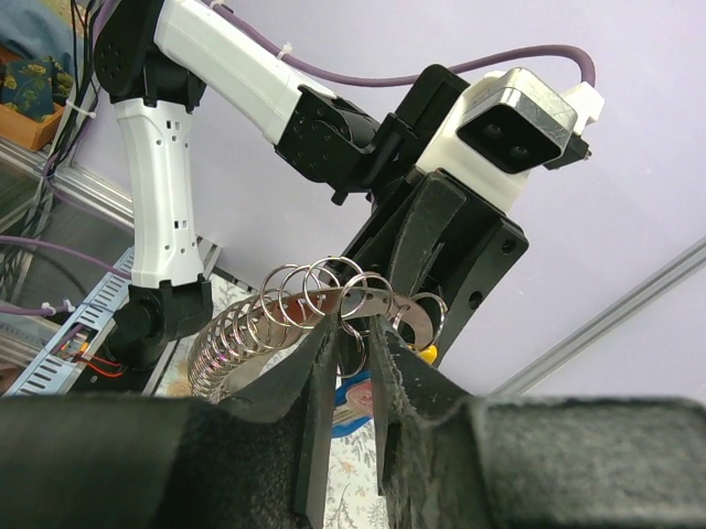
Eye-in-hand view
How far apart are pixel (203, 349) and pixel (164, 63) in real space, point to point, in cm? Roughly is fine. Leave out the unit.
34
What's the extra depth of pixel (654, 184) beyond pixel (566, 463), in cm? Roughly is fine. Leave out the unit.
71
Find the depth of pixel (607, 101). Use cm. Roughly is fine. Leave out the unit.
67
